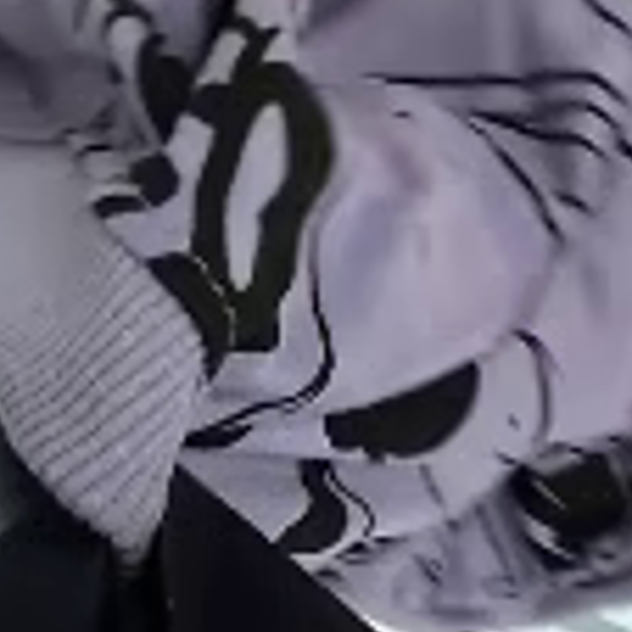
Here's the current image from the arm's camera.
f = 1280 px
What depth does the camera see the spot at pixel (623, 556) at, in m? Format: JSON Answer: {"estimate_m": 0.429}
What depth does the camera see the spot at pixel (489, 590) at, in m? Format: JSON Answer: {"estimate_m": 0.440}
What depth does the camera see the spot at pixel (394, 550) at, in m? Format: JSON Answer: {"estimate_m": 0.428}
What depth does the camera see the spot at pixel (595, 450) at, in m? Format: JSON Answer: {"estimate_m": 0.426}
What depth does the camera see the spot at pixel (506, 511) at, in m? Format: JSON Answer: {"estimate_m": 0.437}
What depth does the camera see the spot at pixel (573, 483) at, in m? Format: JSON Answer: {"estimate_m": 0.430}
